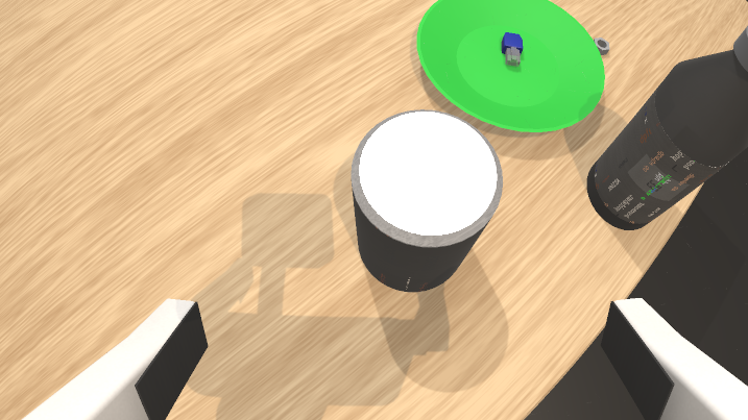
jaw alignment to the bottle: right: 6 inches and up: 1 inch
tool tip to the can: 4 inches
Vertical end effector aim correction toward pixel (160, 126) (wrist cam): up
